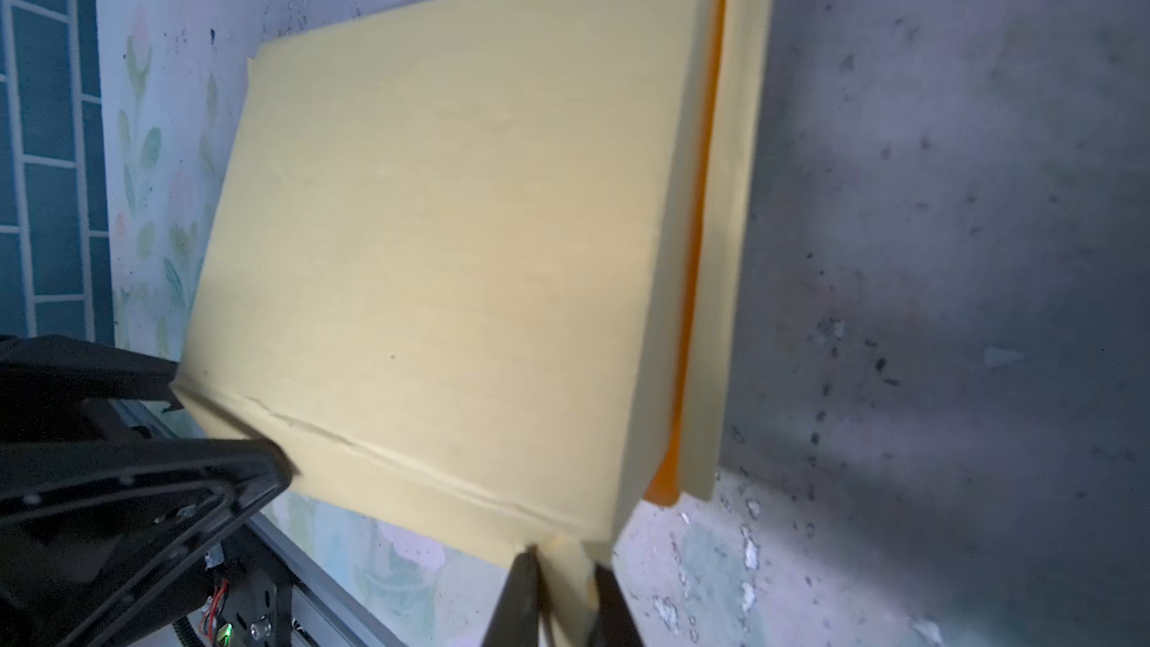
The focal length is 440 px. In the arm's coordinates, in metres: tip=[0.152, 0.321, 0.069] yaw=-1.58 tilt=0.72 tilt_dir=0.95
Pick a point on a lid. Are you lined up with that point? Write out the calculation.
Lid: at (446, 215)
Spot straight below the gripper: (656, 478)
Offset right in the picture ≈ -0.027 m
Offset up in the picture ≈ 0.072 m
Picture right, in the arm's axes = (cos(yaw), sin(yaw)) = (cos(-1.58), sin(-1.58)) = (-0.009, -1.000)
Picture up, in the arm's axes = (-sin(yaw), cos(yaw)) = (1.000, -0.009)
Move = offset right × picture right + offset up × picture up = -0.027 × (-0.009, -1.000) + 0.072 × (1.000, -0.009) = (0.072, 0.026) m
New position = tip + move = (0.152, 0.321) + (0.072, 0.026) = (0.224, 0.347) m
Distance to move = √(0.072² + 0.026²) = 0.077 m
Lined up (within 0.02 m)? 0.077 ≥ 0.02, so no
